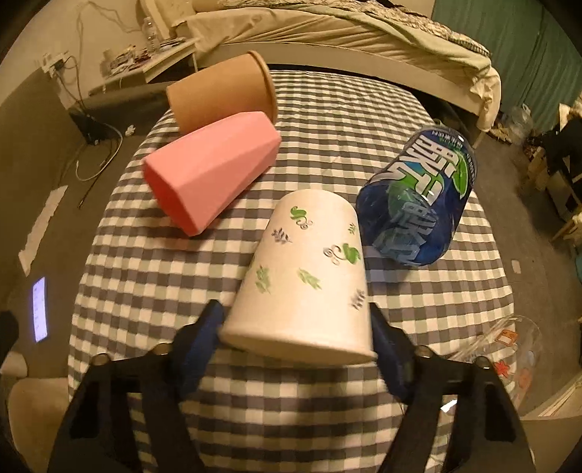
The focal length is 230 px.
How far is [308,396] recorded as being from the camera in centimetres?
11.2

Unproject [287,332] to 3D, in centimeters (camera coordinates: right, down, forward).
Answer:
(-0.1, 3.1, 7.0)

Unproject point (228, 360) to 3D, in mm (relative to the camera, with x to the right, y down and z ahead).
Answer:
(-38, 75, 121)

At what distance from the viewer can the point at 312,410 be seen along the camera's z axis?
10.7 centimetres

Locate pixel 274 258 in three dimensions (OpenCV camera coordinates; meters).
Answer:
(-0.007, 0.009, 0.095)

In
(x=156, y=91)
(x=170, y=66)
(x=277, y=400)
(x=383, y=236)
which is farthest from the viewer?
(x=170, y=66)

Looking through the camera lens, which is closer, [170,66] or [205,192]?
[205,192]

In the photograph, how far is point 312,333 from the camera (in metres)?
0.070

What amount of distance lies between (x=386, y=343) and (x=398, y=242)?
7.5cm

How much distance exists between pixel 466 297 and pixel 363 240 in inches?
4.02

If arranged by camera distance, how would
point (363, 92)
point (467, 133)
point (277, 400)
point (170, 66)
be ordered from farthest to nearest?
point (467, 133) > point (170, 66) > point (363, 92) > point (277, 400)

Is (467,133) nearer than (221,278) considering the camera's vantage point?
No

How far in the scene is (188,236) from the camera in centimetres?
16.1

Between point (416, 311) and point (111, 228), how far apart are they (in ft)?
0.843

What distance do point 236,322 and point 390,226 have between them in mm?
103

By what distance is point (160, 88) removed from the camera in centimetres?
47.3

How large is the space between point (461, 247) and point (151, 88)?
785mm

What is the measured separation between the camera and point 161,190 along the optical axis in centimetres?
12.6

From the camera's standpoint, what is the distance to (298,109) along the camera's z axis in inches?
9.89

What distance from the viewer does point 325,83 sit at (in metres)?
0.292

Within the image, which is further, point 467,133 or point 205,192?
point 467,133

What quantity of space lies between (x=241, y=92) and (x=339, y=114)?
0.137 meters

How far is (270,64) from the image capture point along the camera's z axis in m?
0.993
